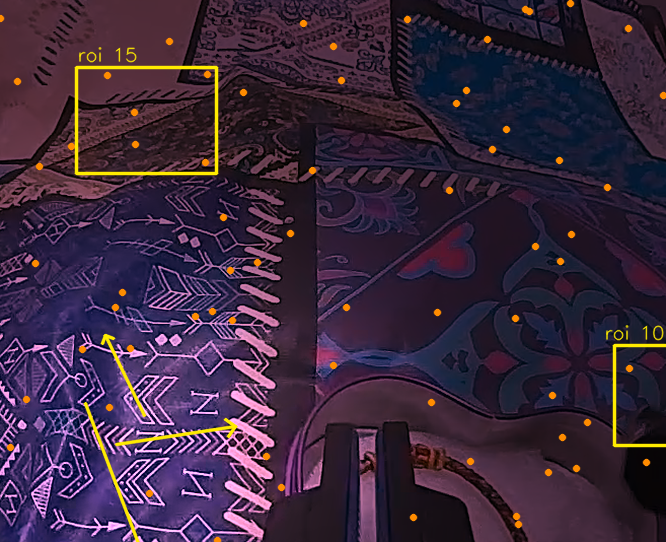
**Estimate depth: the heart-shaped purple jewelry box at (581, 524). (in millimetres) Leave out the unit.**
147

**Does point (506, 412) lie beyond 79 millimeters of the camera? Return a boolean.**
True

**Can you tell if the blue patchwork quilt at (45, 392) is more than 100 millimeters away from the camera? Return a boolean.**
True

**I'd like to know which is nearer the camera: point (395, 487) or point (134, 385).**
point (395, 487)

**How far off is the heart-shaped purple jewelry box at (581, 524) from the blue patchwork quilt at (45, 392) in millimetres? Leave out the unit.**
156

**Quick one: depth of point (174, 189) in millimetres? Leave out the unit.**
231

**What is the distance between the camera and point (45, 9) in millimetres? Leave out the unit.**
420

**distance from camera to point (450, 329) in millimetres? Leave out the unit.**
209

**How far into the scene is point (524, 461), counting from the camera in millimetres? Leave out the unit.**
164

